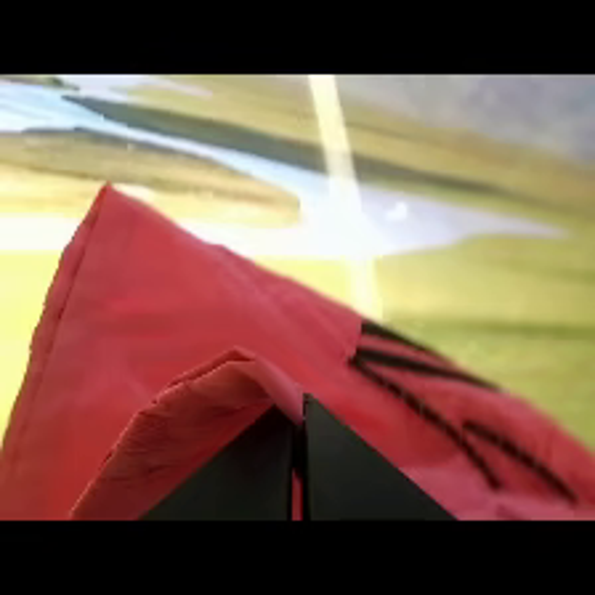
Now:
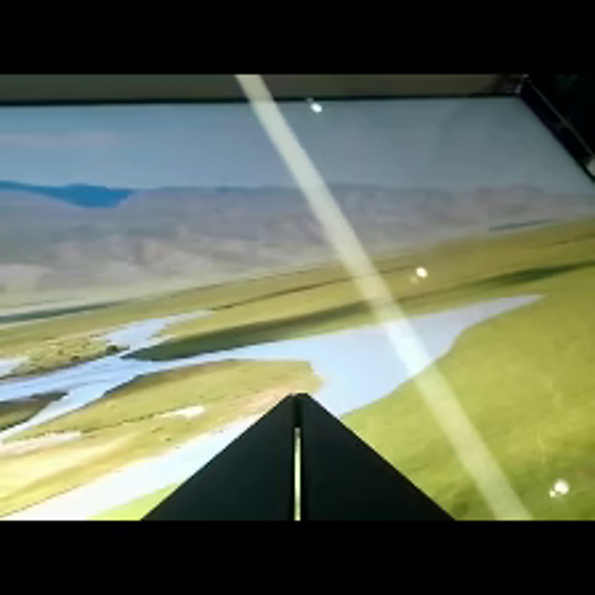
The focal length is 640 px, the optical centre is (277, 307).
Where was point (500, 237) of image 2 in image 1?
[577, 164]
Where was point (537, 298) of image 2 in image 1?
out of view
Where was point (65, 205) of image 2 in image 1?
out of view
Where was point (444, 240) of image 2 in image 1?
[517, 140]
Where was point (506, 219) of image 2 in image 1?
[588, 145]
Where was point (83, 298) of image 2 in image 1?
out of view
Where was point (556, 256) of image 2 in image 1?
out of view
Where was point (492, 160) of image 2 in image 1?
out of view
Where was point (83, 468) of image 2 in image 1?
out of view
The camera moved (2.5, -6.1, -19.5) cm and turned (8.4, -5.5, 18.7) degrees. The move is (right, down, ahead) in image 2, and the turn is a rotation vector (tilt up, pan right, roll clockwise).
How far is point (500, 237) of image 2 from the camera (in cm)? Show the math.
Same point in image 1: (577, 164)
Lens distortion: small
Corrected for the turn = (577, 164) rotated by (-8.4, 5.5, -18.7) degrees = (594, 155)
Shift in x = 594 - 500 = 94 px
Pixels from centre = 594 - 277 = 317 px
Depth = (focal length * move right - pixels from centre * move ahead) / shift = (640 * 2.5 - 317 * (-19.5)) / 94 = (1600 - (-6181.5)) / 94 = 7781.5 / 94 = 82.8 cm
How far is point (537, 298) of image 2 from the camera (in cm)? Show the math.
Same point in image 1: out of view, so can't triangulate
Depth: about 77.9 cm
